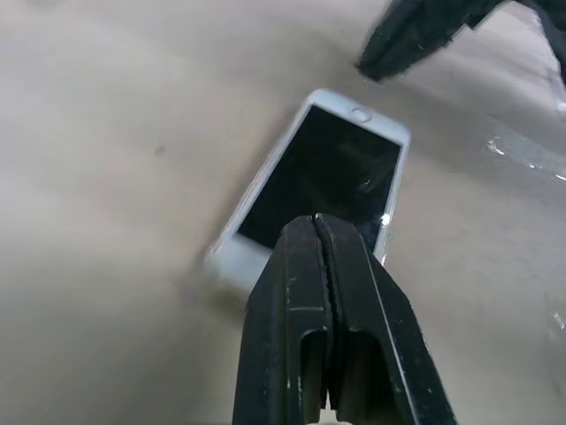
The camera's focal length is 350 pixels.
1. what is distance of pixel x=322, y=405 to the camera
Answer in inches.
2.5 inches
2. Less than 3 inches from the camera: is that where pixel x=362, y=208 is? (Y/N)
N
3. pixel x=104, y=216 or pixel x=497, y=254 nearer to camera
pixel x=104, y=216
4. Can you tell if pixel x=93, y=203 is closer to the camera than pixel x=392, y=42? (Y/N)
Y
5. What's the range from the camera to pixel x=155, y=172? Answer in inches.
5.5 inches
